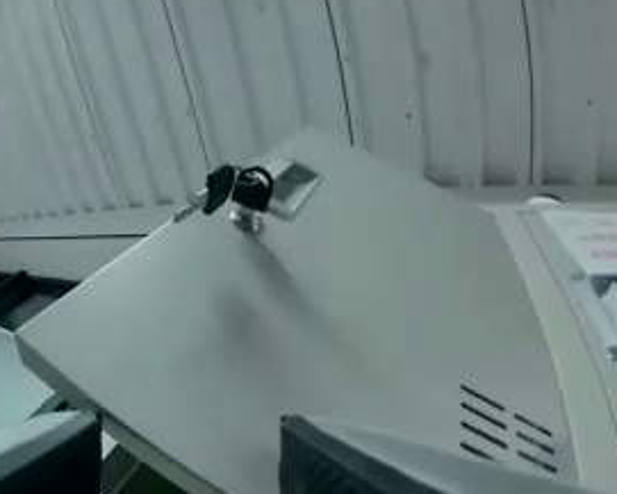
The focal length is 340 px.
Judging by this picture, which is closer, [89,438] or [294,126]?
[89,438]

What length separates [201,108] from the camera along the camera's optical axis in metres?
1.586

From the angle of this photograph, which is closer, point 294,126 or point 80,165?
point 294,126

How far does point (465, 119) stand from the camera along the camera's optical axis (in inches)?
53.95

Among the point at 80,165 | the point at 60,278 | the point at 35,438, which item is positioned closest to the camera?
the point at 35,438

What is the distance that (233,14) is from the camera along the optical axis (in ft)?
4.411

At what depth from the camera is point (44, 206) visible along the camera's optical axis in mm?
2247

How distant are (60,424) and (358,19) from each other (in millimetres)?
1557

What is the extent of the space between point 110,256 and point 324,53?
64.27 inches

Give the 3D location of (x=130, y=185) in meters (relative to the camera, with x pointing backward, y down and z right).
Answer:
(-1.919, -0.394, -1.079)

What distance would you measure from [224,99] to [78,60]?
39.77 inches

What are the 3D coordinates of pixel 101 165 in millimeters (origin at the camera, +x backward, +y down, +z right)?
(-1899, -546, -1297)

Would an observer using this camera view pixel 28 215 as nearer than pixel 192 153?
No

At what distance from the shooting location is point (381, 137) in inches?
58.45

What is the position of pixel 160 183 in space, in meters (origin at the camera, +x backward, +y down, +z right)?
(-1.852, -0.380, -0.840)

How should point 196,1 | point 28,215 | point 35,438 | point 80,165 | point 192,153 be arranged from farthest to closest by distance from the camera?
point 28,215
point 80,165
point 192,153
point 196,1
point 35,438

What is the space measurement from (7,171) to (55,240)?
1.054m

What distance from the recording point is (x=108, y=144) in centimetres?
181.4

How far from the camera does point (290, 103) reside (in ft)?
4.898

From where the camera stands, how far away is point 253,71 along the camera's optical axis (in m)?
1.453

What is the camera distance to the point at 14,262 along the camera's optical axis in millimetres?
2297

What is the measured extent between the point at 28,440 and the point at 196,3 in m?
1.785

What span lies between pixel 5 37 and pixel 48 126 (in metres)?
0.768
